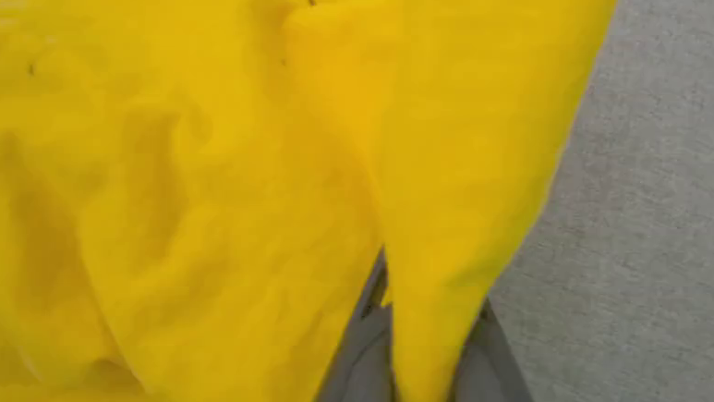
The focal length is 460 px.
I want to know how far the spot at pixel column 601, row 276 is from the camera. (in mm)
~146 mm

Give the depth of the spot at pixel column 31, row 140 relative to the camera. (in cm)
~12.7 cm

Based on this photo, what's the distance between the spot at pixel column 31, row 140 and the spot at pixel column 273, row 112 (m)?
~0.061 m

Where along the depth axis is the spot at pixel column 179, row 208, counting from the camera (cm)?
~12.5 cm

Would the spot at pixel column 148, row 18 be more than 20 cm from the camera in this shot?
Nope

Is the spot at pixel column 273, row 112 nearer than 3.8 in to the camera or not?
Nope

